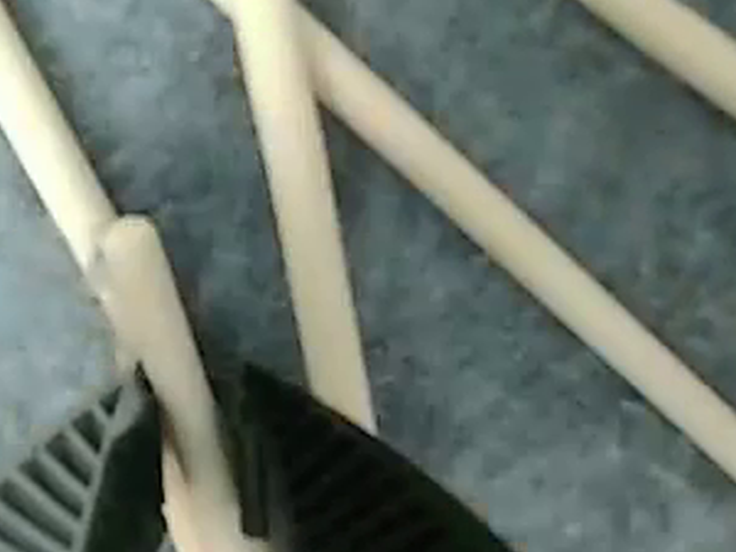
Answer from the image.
### Depth reading at the spot at (x=420, y=101)? Report lengths in inches. Roughly is fine.
5 inches

### Depth reading at the spot at (x=74, y=271)? Report lengths in inches. Roughly is fine.
5 inches

### From the camera's point of view, is the spot at (x=344, y=190) more than 8.8 inches away? Yes or no?
no

### Okay, the spot at (x=118, y=540) versus the spot at (x=558, y=342): which one's closer to the camera?
the spot at (x=118, y=540)

### Quick one: depth of the spot at (x=212, y=15)? Report lengths in inches. Roughly is fine.
4 inches

